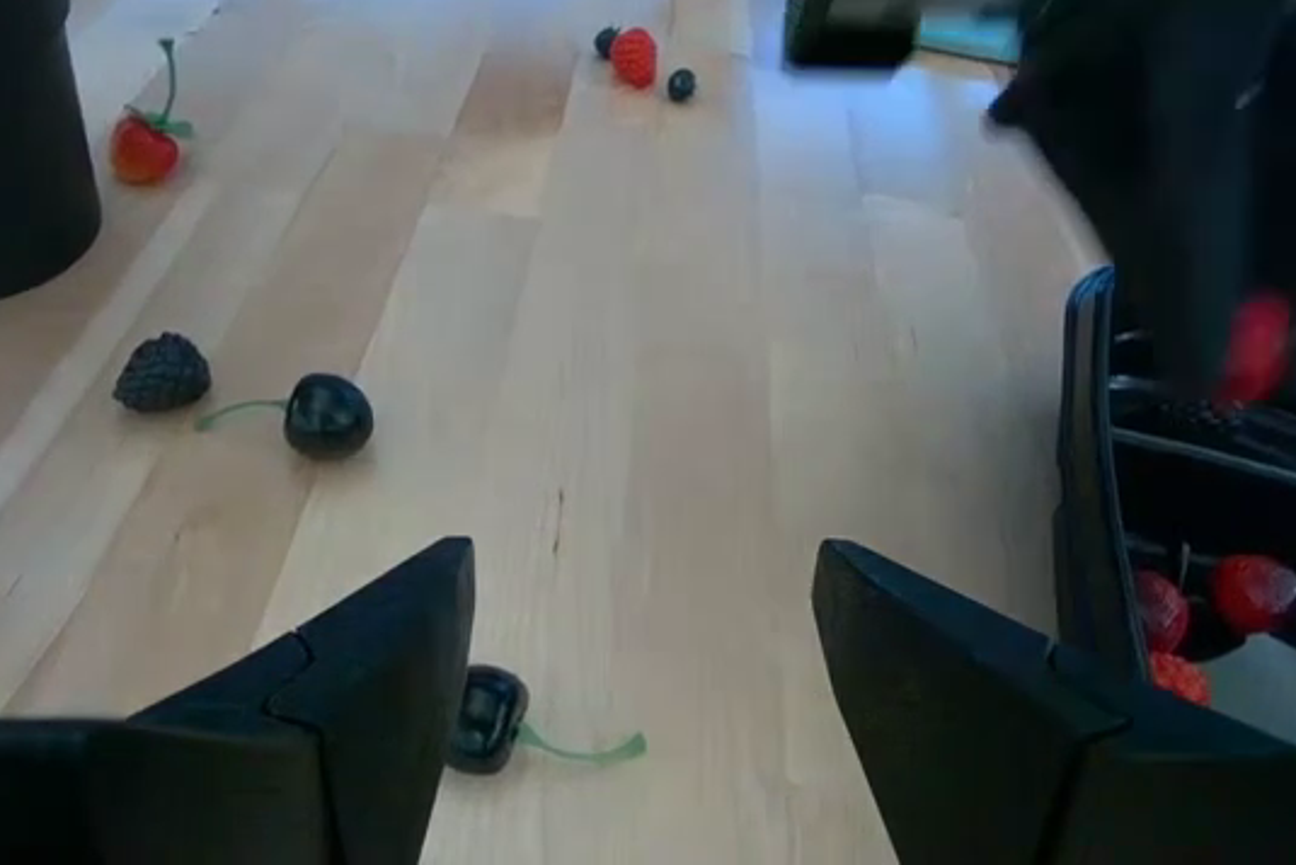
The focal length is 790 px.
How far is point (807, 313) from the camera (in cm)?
30.1
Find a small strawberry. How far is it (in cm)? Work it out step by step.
Location: (1161, 602)
Edges: (1162, 577), (1162, 650)
Apparent size = 650 - 577 = 73 px
Actual size ≈ 2.1 cm
Distance = focal length · actual size / apparent size = 790 · 2.1 / 73 = 22.7 cm
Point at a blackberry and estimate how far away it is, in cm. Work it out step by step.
Location: (165, 379)
Edges: (132, 409), (194, 347)
Apparent size = √((194 - 132)² + (409 - 347)²) = 88 px
Actual size ≈ 2.6 cm
Distance = focal length · actual size / apparent size = 790 · 2.6 / 88 = 23.3 cm
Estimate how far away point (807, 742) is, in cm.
20.1
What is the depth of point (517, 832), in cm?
18.1
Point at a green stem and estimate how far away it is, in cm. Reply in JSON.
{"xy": [262, 403], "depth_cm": 24.8}
